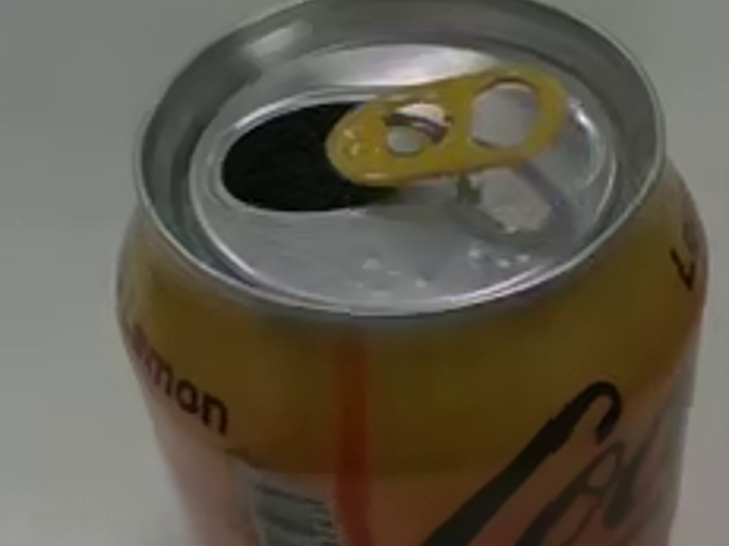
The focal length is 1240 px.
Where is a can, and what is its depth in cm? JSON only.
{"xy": [421, 433], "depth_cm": 11.7}
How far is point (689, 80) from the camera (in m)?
0.341
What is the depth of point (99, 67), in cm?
35.1
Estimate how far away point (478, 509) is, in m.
0.124
